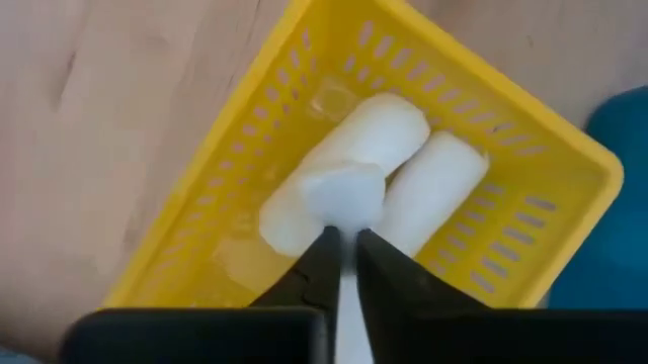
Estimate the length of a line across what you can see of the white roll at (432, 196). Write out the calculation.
True size ≈ 2.7 cm
Edges: (401, 170), (452, 213)
Apparent size = √((452 − 401)² + (213 − 170)²) = 67 px
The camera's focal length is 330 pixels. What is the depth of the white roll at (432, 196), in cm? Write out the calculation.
Distance = focal length × true size ÷ apparent size = 330 × 2.7 ÷ 67 = 13.3 cm
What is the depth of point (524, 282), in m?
0.11
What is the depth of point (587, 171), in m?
0.10
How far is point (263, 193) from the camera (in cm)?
15.1
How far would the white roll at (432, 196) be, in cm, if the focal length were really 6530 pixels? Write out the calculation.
Distance = focal length × true size ÷ apparent size = 6530 × 2.7 ÷ 67 = 263.1 cm
